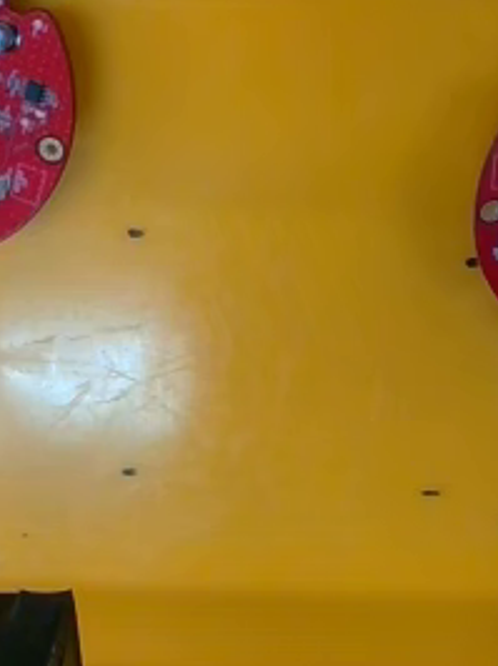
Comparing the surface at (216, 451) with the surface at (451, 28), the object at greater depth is the surface at (216, 451).
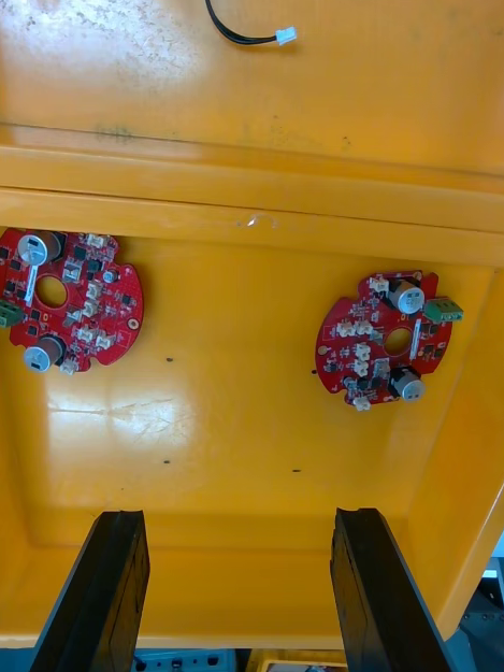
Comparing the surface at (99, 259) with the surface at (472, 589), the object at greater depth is the surface at (472, 589).
